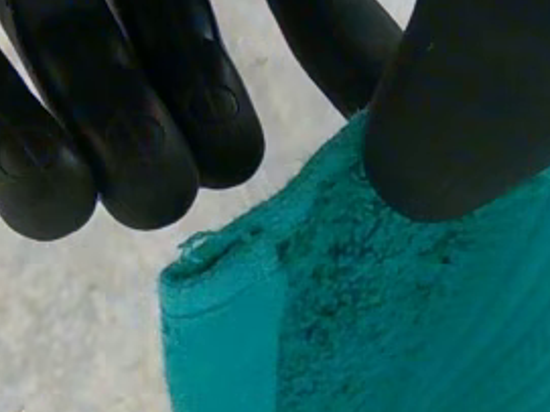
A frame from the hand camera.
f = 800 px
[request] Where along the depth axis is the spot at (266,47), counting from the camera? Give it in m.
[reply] 0.679
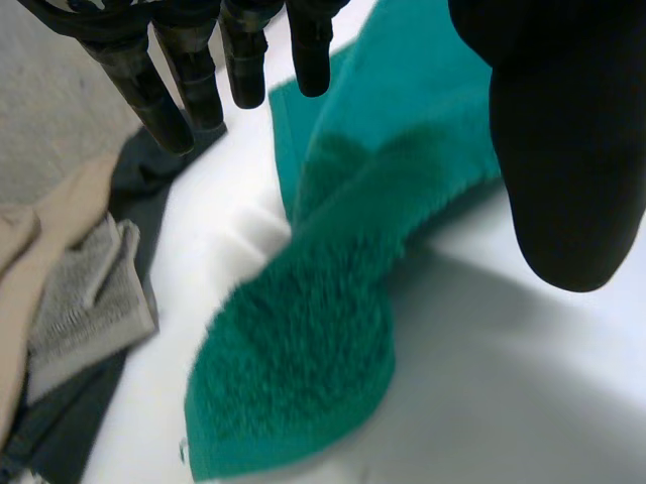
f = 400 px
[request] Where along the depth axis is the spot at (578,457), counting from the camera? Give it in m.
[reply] 0.103
